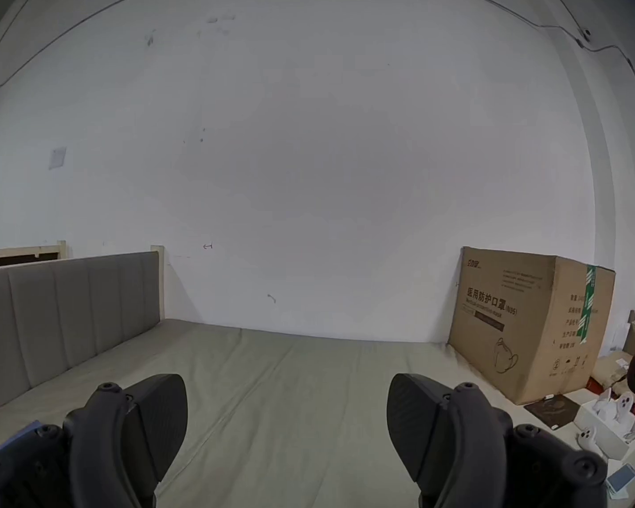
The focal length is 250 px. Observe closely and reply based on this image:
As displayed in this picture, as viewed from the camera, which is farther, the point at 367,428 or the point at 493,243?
the point at 493,243

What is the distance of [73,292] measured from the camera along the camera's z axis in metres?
0.545

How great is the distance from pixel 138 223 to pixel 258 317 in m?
0.839

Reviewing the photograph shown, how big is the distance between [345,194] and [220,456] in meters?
1.088

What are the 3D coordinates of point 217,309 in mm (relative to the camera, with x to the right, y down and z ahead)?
(-495, 275, 1168)

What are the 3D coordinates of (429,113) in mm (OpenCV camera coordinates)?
(607, -742, 1134)

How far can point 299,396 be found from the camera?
0.648 meters

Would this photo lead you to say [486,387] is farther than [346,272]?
No

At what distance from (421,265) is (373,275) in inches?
9.72

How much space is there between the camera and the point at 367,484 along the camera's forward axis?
1.132 feet

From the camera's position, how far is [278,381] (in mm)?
725

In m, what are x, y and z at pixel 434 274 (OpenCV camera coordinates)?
(0.586, 0.096, 1.182)

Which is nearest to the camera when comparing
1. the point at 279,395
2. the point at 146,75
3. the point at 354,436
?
the point at 354,436

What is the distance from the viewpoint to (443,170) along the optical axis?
1153mm

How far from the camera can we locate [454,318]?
1.166m

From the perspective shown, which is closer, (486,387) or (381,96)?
(486,387)

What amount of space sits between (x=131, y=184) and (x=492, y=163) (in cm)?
200.8

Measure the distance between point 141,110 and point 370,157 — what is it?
4.387 feet

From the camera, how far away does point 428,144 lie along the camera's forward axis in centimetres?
114.5

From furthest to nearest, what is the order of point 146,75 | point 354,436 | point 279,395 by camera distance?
point 146,75
point 279,395
point 354,436

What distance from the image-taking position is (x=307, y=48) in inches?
43.65

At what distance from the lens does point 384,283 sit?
1.180 metres

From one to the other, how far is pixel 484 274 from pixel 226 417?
1.115 m
